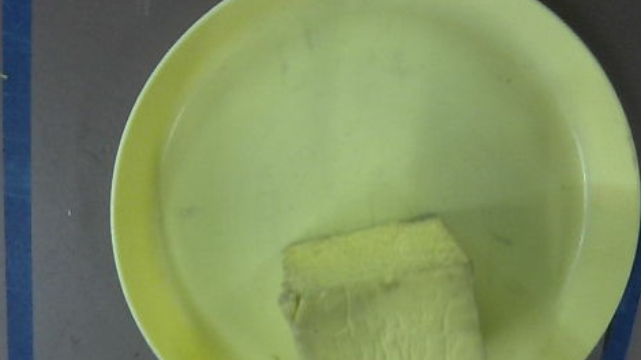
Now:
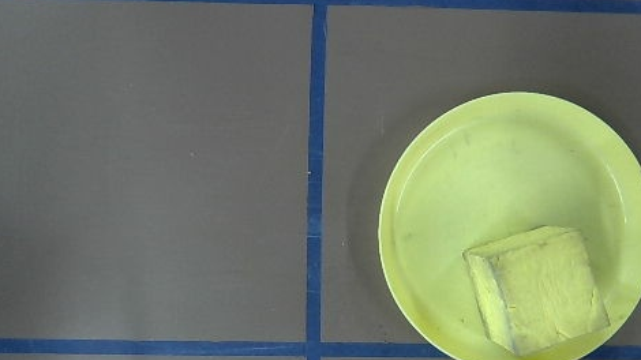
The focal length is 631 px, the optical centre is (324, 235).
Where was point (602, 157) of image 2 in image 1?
[561, 98]
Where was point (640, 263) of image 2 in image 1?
[596, 299]
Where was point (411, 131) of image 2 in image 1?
[203, 11]
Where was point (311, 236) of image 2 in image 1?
[13, 195]
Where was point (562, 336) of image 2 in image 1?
out of view
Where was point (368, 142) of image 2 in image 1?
[120, 26]
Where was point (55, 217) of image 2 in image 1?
out of view
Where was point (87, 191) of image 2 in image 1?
out of view
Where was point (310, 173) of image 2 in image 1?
[7, 78]
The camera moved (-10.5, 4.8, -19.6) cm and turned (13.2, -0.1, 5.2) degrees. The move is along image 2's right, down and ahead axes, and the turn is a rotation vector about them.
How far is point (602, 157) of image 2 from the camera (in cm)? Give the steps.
Same point in image 1: (561, 98)
Lens distortion: small
Without the rotation = (561, 98) rotated by (-13.2, 0.1, -5.2) degrees = (549, 225)
Shift in y = 225 − 157 = 68 px
Pixels from centre = 225 − 235 = -10 px
Depth = (focal length × move down − pixels from centre × move ahead) / shift = (631 × 4.8 − (-10) × (-19.6)) / 68 = (3028.8 − 196) / 68 = 2832.8 / 68 = 41.7 cm
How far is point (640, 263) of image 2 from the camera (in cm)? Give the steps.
Same point in image 1: (596, 299)
Lens distortion: small
Without the rotation = (596, 299) rotated by (-13.2, 0.1, -5.2) degrees = (622, 425)
Shift in y = 425 − 263 = 162 px
Pixels from centre = 425 − 235 = 190 px
Depth = (focal length × move down − pixels from centre × move ahead) / shift = (631 × 4.8 − 190 × (-19.6)) / 162 = (3028.8 − (-3724)) / 162 = 6752.8 / 162 = 41.7 cm
